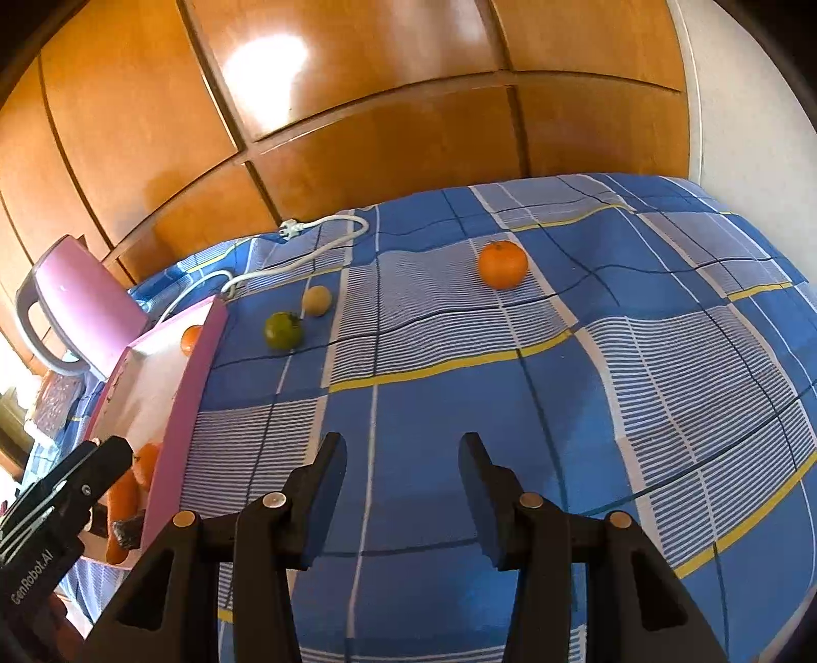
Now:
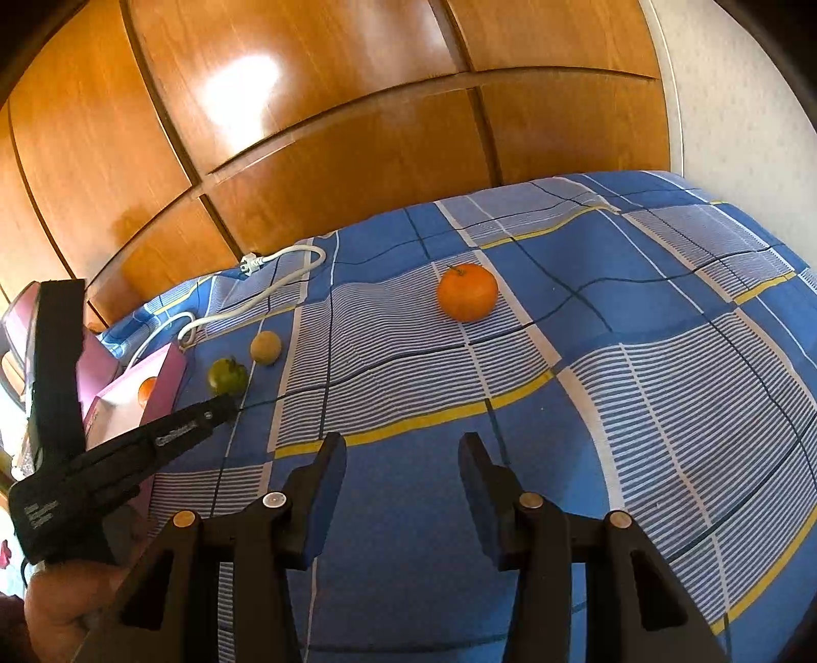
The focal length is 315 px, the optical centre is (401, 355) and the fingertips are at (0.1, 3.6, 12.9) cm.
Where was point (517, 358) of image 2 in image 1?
[542, 320]
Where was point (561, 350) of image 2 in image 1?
[578, 315]
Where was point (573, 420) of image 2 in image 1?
[587, 365]
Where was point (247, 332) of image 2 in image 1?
[293, 288]
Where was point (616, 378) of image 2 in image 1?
[621, 340]
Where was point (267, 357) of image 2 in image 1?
[319, 308]
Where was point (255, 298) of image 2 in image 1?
[300, 259]
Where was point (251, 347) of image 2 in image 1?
[303, 300]
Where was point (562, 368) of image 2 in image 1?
[579, 328]
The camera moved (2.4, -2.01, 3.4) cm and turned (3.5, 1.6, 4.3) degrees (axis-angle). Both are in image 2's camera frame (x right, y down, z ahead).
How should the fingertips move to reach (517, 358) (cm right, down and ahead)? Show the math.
In image 1: (542, 320)
Lens distortion: too large to triangulate
Depth by eye ≈ 16.7 cm
Right of the camera ≈ 6.5 cm
Down from the camera ≈ 0.2 cm
Offset = (right, down, depth) - fingertips = (6.5, 0.2, 16.7) - (0.1, 3.6, 12.9) = (6.4, -3.4, 3.8) cm
Would closing now pinch that exact spot? no
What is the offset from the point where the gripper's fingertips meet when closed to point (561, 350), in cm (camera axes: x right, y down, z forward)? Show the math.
In image 1: (578, 315)
Lens distortion: too large to triangulate
Depth by eye ≈ 15.1 cm
Right of the camera ≈ 8.5 cm
Down from the camera ≈ -0.3 cm
Offset = (right, down, depth) - fingertips = (8.5, -0.3, 15.1) - (0.1, 3.6, 12.9) = (8.4, -3.9, 2.2) cm
Would closing now pinch that exact spot? no
